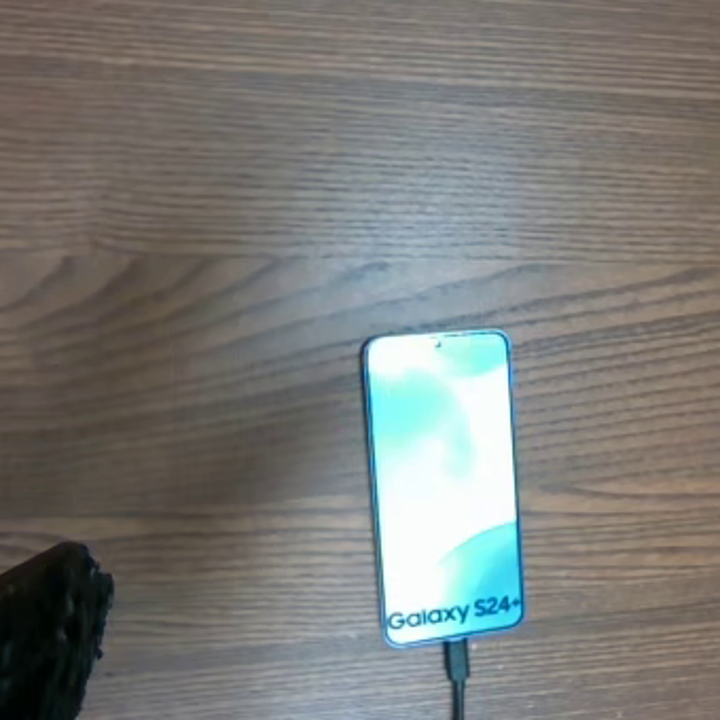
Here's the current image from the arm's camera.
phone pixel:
column 435, row 579
